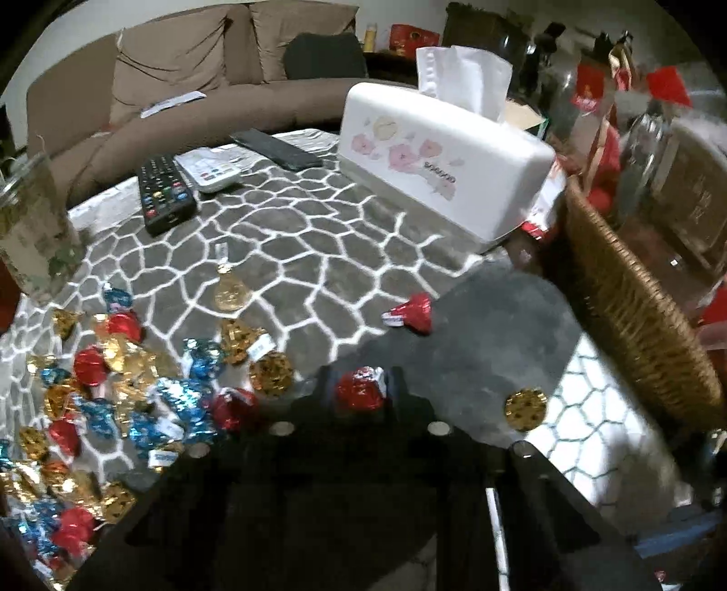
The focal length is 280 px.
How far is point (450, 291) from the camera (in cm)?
17.0
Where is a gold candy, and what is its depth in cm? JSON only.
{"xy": [526, 407], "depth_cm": 11.3}
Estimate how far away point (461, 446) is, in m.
0.073
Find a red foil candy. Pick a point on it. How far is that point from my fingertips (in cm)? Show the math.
Where the fingertips would meet: at (362, 378), depth: about 13.1 cm
Red foil candy: at (415, 314), depth: about 14.0 cm
Ahead = object depth - fingertip depth = 14.0 - 13.1 = 0.9 cm
Right of the fingertips: about 2.7 cm
Down from the fingertips: about -3.0 cm
Total distance = sqrt(ahead^2 + right^2 + down^2) = sqrt(0.9^2 + 2.7^2 + (-3.0)^2) = 4.1 cm
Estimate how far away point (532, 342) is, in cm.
15.0
